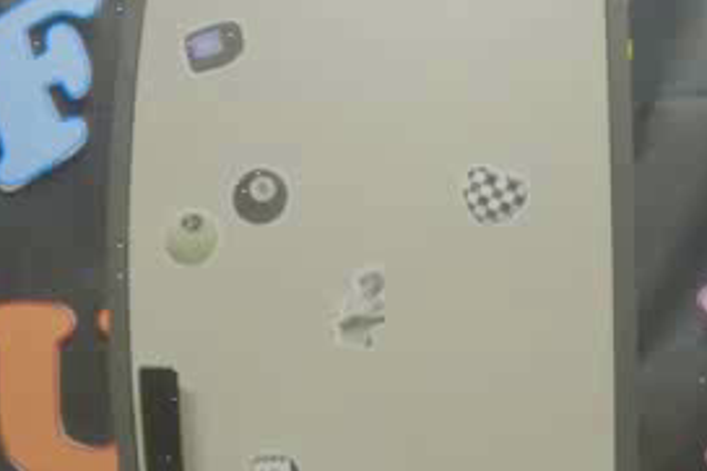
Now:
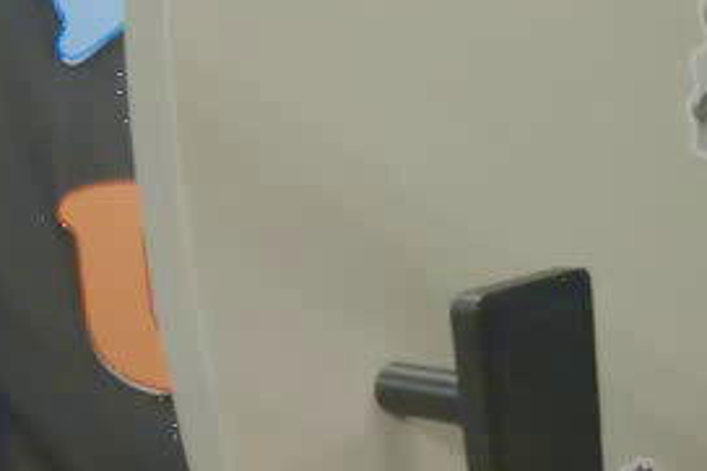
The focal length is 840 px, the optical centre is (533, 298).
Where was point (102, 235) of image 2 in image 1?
[19, 348]
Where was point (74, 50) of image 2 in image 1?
[9, 178]
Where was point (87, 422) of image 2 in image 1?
out of view
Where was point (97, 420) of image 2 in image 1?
out of view
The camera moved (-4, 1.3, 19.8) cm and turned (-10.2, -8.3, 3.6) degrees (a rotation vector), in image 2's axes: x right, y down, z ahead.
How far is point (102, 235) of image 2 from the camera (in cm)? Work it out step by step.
Same point in image 1: (19, 348)
Lens distortion: too large to triangulate
Depth by eye ~ 92.1 cm
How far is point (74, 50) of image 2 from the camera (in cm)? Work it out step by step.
Same point in image 1: (9, 178)
Lens distortion: too large to triangulate
Depth by eye ~ 89.2 cm
